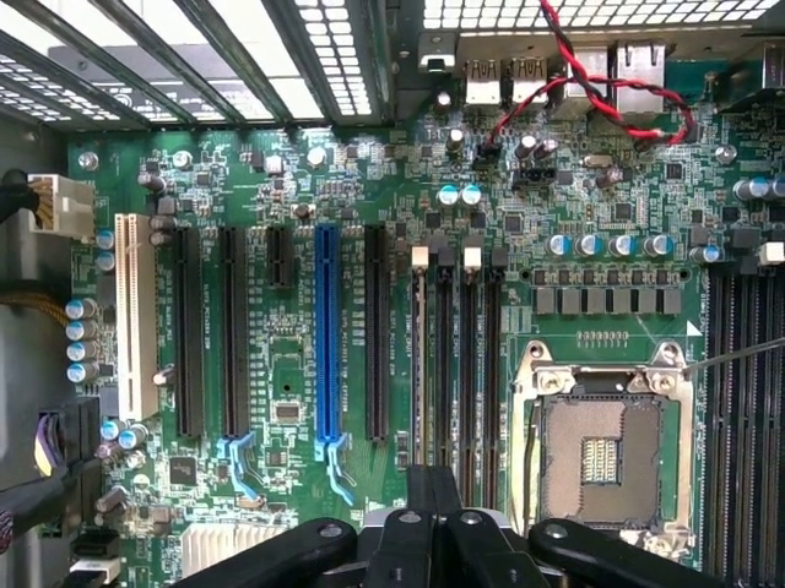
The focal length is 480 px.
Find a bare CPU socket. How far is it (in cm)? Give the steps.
Pixel: (602, 455)
Edge pixels: (542, 459), (657, 462)
Size in the image = sqrt((657 - 542)**2 + (462 - 459)**2) = 115 px
True size ~ 4.9 cm
Depth = focal length * true size / size in the image = 480 * 4.9 / 115 = 20.5 cm
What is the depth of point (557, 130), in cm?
20.2
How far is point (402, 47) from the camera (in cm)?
17.4
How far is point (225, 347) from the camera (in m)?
0.207
